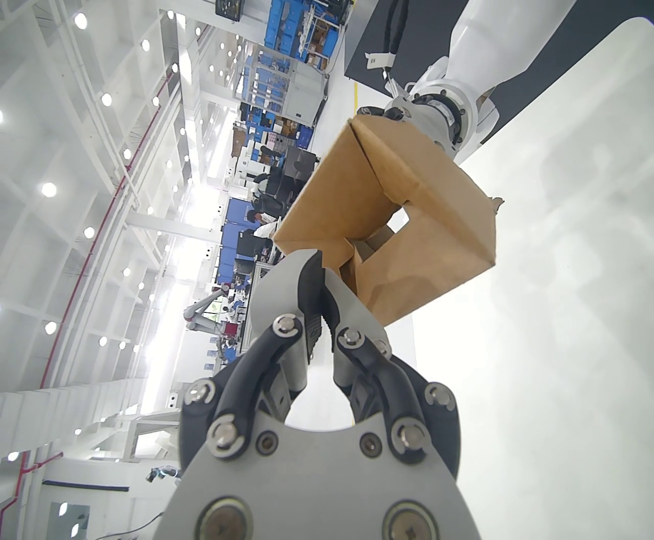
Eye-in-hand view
> Depth reading at the surface at [309, 386]?
1. 8.27 meters
2. 5.00 meters
3. 3.02 meters
4. 1.82 meters
3. 3.02 meters
> Depth reading at the surface at [216, 191]?
1. 5.14 meters
2. 8.68 meters
3. 14.65 meters
4. 24.73 meters
2. 8.68 meters
> Depth reading at the surface at [51, 253]?
1. 2.76 meters
2. 8.55 meters
3. 15.06 meters
4. 4.86 meters
4. 4.86 meters
> Depth reading at the surface at [213, 155]?
1. 8.44 meters
2. 4.57 meters
3. 15.60 meters
1. 8.44 meters
> Depth reading at the surface at [496, 367]?
1. 0.31 meters
2. 0.43 meters
2. 0.43 meters
> Depth reading at the surface at [559, 475]?
1. 1.01 meters
2. 0.30 meters
3. 0.17 meters
4. 0.55 meters
2. 0.30 meters
